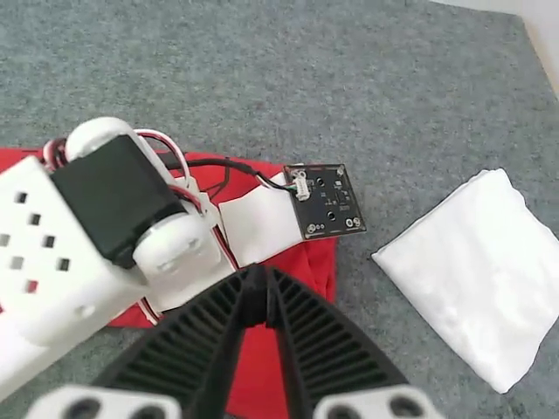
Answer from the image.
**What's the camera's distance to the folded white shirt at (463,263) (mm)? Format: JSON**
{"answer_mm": 337}

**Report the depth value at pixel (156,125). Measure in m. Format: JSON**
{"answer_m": 0.364}

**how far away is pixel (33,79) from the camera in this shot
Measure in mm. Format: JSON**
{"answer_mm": 361}

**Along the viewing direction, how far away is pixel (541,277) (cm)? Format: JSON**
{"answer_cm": 35.1}

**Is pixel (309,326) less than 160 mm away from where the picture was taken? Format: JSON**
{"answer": true}

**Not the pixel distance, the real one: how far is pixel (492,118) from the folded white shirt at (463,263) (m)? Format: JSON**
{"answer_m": 0.201}

